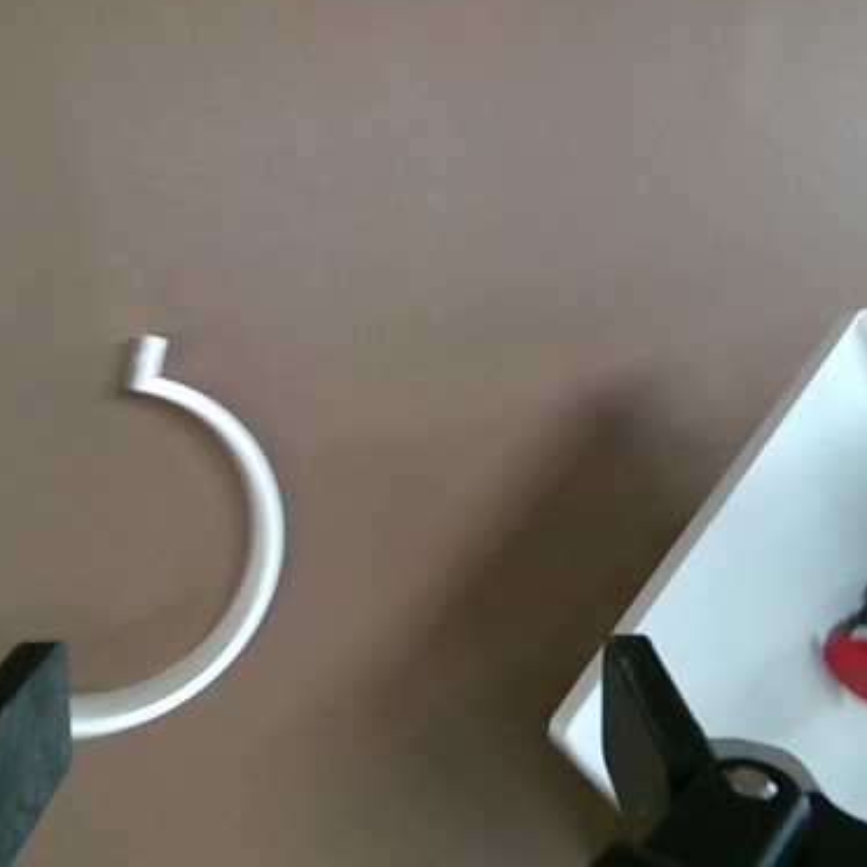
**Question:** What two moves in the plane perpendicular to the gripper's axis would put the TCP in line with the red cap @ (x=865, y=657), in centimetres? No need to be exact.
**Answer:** You'd move 23 centimetres to the right and 12 centimetres down.

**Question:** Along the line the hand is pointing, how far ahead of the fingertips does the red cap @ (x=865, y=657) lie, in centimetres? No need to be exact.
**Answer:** Around 25 centimetres to go.

